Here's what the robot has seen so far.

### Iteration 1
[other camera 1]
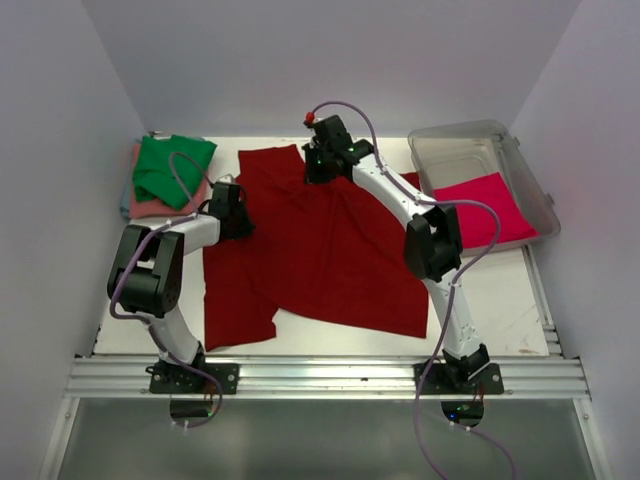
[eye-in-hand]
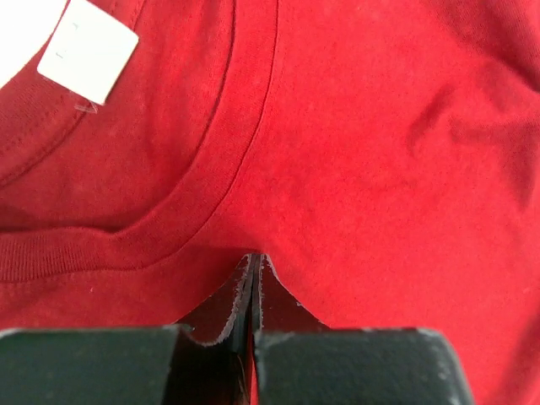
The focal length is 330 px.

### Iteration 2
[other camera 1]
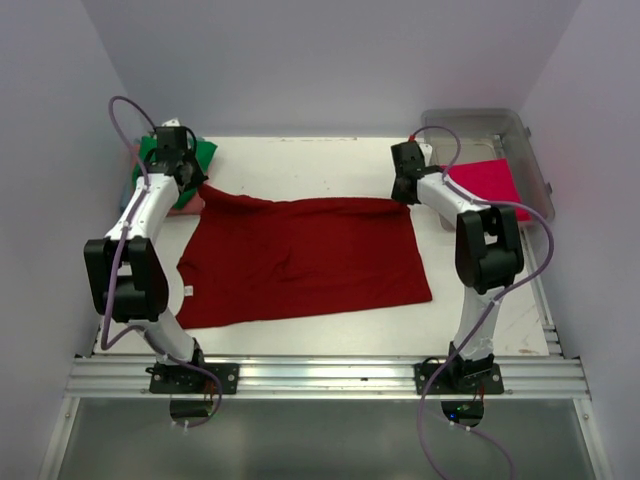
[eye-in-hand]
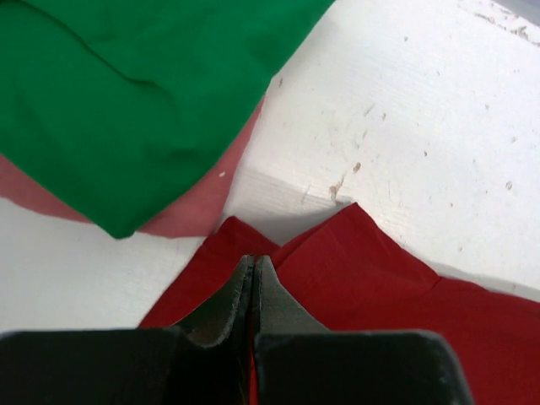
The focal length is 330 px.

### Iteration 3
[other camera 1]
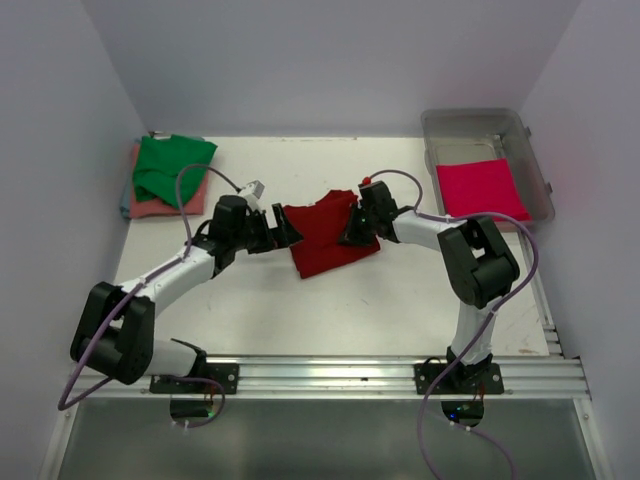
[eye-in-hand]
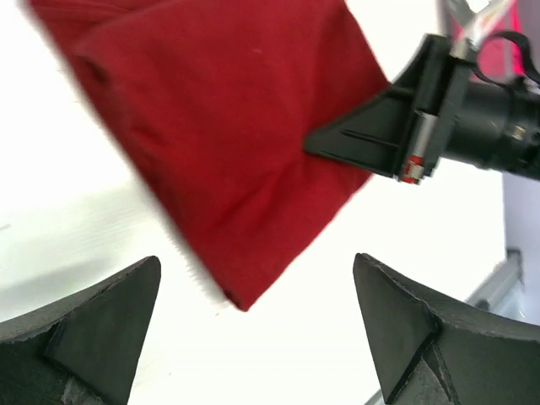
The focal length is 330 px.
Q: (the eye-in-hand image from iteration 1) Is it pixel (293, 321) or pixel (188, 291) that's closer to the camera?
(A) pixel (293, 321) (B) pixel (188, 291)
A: (A) pixel (293, 321)
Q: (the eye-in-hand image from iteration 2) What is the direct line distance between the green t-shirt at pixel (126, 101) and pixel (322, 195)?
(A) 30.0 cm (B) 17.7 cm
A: (B) 17.7 cm
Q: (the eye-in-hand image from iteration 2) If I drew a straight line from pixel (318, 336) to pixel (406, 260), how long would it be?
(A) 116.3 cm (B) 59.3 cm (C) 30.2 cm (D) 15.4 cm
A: (C) 30.2 cm
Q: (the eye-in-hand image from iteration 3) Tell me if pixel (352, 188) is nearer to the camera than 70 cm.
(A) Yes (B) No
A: (A) Yes
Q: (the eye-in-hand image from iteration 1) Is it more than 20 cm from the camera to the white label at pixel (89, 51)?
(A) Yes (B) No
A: (B) No
